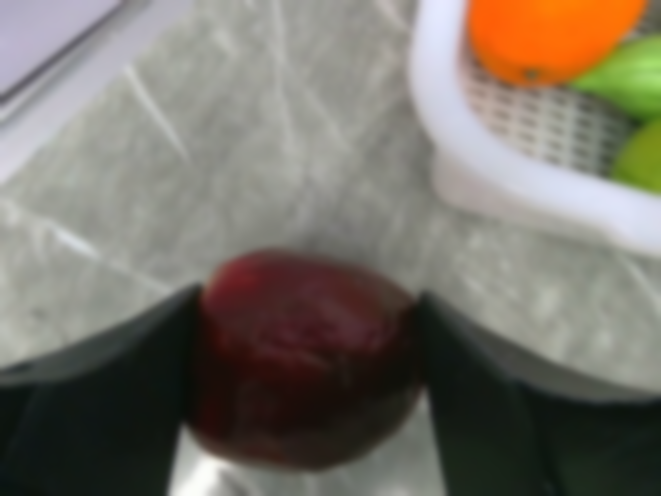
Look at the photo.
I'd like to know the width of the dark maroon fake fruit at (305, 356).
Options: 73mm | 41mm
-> 73mm
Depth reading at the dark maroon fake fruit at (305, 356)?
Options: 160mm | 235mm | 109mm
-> 109mm
